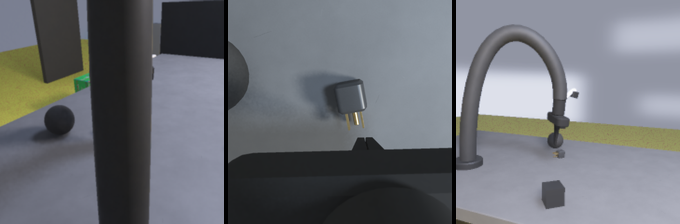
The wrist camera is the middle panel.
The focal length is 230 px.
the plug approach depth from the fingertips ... 2.5 centimeters
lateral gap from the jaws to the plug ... 1.0 centimeters left
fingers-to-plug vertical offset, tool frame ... 2.7 centimeters up
